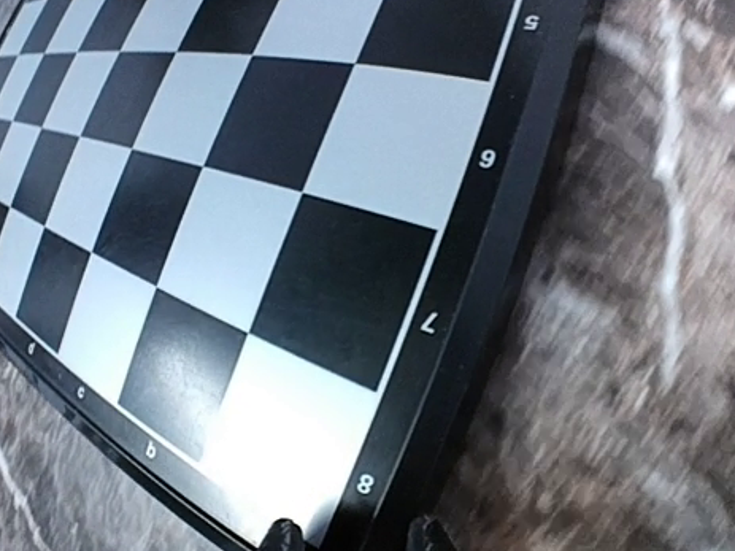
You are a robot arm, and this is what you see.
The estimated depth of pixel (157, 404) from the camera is 117 mm.
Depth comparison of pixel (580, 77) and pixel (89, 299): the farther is pixel (89, 299).
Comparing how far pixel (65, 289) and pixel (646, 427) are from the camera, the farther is pixel (65, 289).
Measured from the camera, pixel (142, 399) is 119 mm away.
